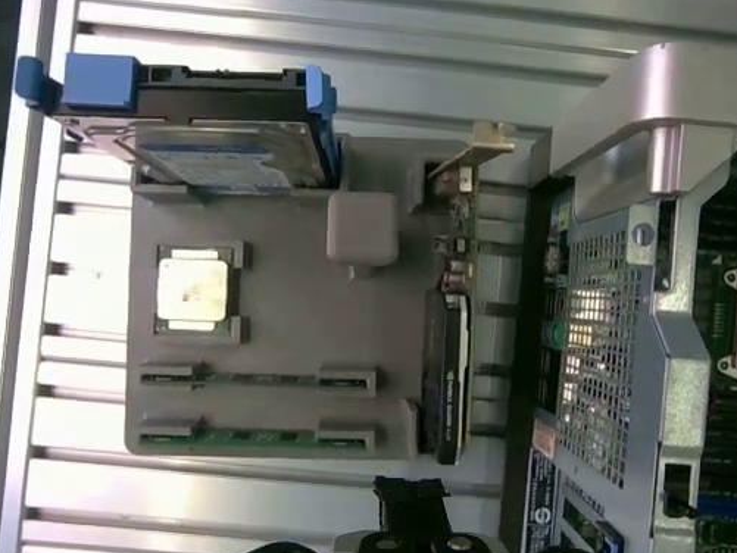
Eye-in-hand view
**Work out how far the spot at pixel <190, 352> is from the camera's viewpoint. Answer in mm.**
368

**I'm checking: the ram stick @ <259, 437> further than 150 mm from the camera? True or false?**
true

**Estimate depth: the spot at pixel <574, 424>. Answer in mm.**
296

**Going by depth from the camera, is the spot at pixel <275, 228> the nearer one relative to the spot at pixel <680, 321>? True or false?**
false

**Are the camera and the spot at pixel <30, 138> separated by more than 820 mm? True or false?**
false

